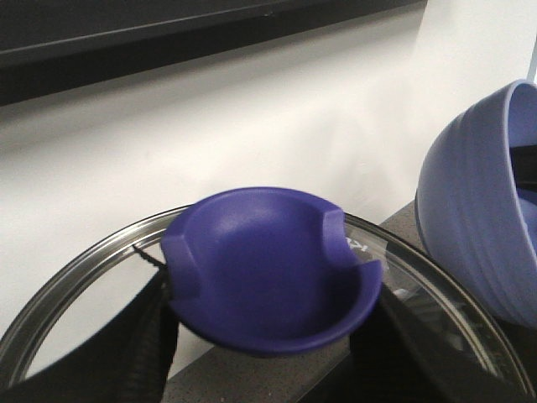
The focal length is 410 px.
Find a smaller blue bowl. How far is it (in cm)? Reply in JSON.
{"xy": [269, 280], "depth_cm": 11.0}
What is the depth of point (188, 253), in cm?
10.5
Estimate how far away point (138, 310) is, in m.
0.085
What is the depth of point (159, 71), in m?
0.279
